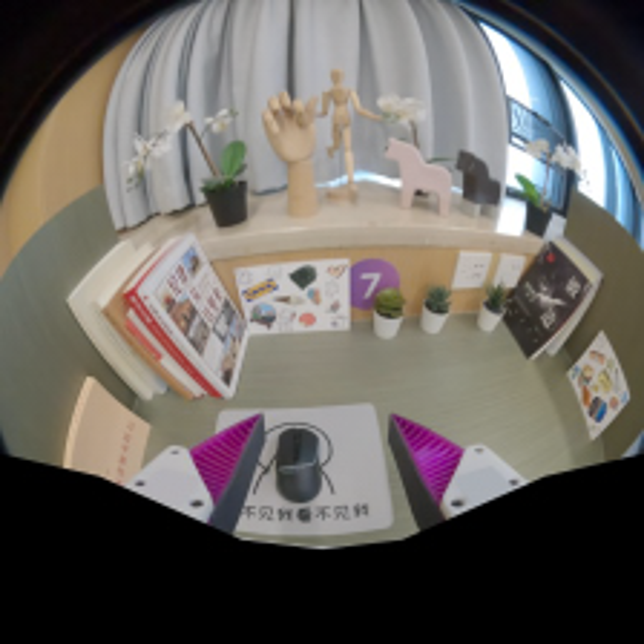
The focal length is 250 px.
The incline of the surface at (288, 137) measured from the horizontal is 84°.
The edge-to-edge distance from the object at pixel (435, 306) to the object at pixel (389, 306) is 45 mm.
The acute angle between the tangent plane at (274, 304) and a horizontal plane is 82°.
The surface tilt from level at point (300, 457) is 18°.
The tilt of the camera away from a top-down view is 47°.
